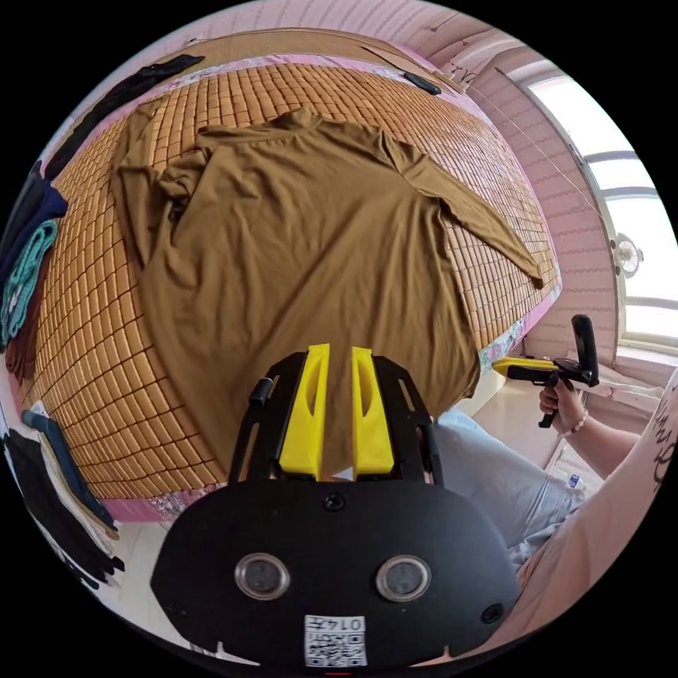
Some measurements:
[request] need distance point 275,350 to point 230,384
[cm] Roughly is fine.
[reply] about 7 cm
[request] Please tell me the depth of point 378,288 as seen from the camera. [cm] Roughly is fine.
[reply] about 27 cm
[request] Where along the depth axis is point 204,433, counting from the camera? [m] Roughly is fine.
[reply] about 0.21 m
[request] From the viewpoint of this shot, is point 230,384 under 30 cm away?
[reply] yes
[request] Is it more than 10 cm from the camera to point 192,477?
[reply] yes
